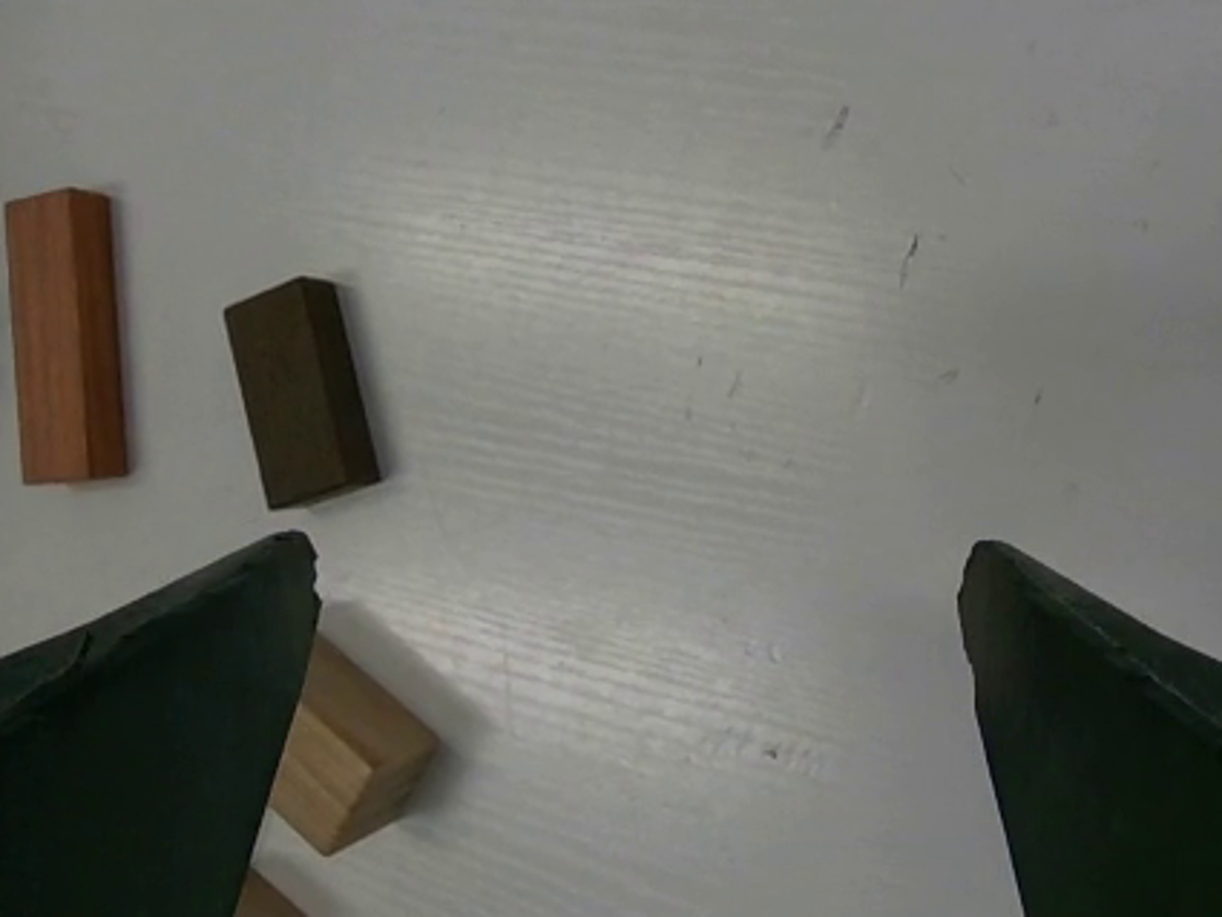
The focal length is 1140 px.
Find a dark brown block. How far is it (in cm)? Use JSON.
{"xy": [291, 349], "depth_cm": 30.8}
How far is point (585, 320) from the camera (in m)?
0.291
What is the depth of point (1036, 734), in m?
0.118
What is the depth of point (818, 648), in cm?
26.9
